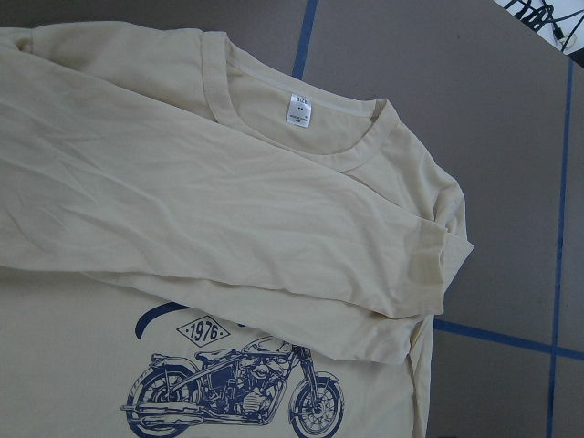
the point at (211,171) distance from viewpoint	32.6 centimeters.
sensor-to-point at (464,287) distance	44.7 centimeters.
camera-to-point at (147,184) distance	30.2 centimeters.
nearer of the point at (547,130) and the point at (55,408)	The point at (55,408).
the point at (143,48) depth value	31.2 centimeters.
